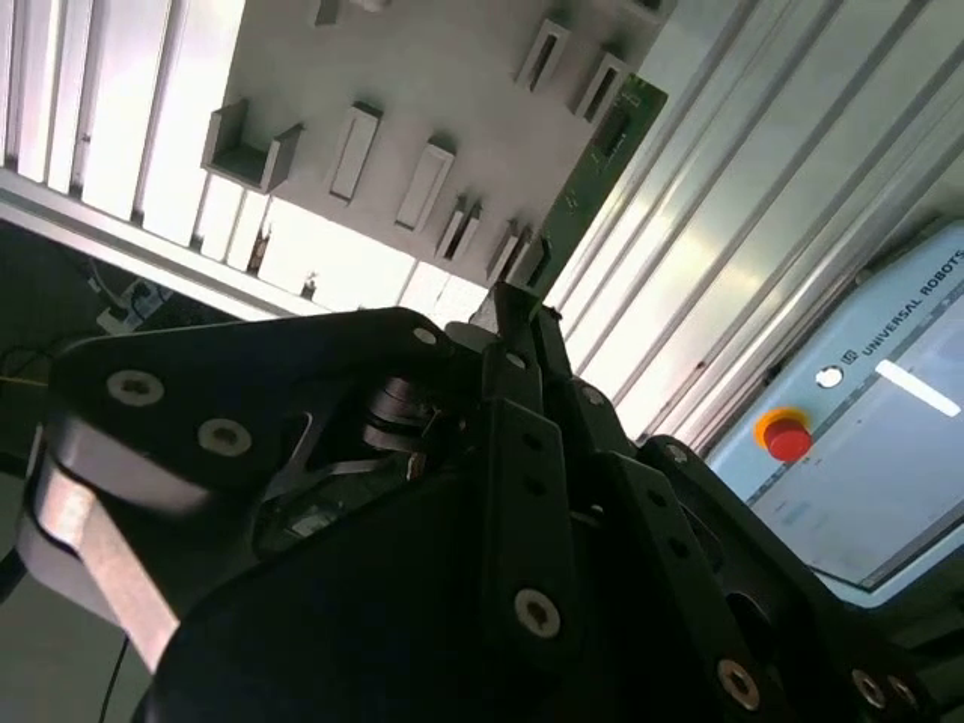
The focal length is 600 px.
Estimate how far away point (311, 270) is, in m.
0.408
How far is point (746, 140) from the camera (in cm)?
35.2
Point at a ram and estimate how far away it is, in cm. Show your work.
Position in the image: (601, 151)
Edge pixels: (532, 287), (649, 84)
Span in pixels = sqrt((649 - 532)**2 + (287 - 84)**2) = 234 px
Real span ~ 6.2 cm
Distance from the camera = focal length * real span / span in pixels = 600 * 6.2 / 234 = 15.9 cm
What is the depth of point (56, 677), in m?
1.429
